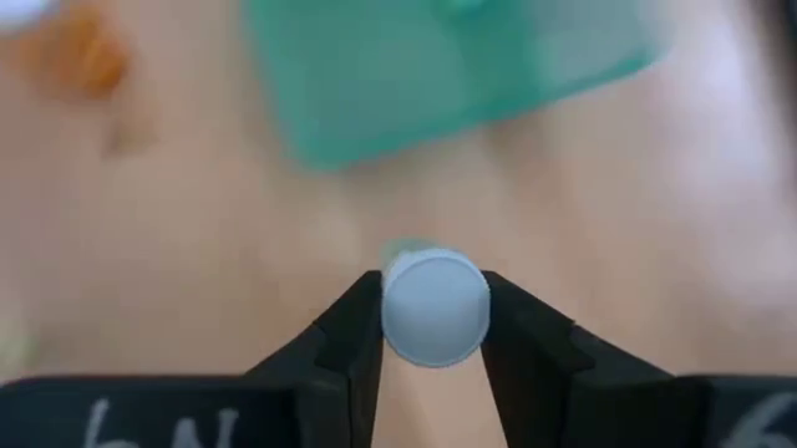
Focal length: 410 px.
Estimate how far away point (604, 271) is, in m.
0.259
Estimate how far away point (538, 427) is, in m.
0.070
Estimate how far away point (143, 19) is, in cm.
18.4
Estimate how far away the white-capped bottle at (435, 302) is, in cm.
8.7
